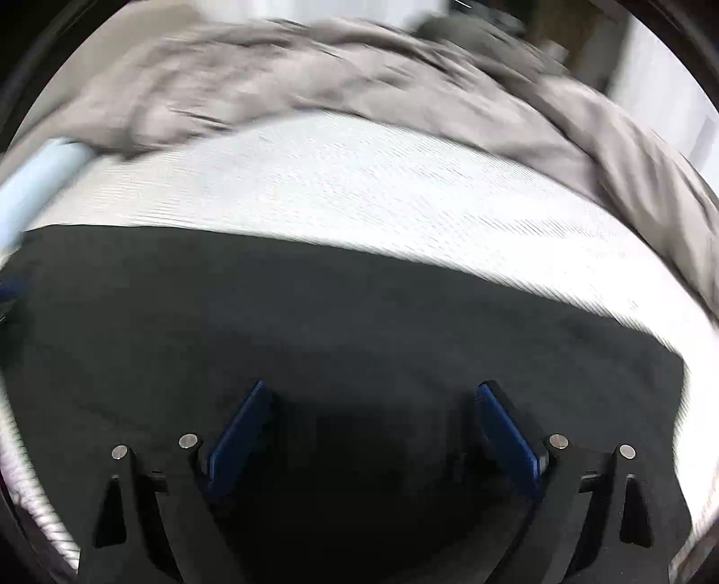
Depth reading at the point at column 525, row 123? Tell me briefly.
Along the camera's viewing axis, the point at column 525, row 123 is 333 mm out.
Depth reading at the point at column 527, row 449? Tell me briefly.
Along the camera's viewing axis, the point at column 527, row 449 is 65 mm out.
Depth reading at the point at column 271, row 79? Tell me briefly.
Along the camera's viewing axis, the point at column 271, row 79 is 371 mm out.
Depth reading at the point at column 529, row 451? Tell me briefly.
Along the camera's viewing axis, the point at column 529, row 451 is 64 mm out.
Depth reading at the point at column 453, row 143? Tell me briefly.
Along the camera's viewing axis, the point at column 453, row 143 is 366 mm out.
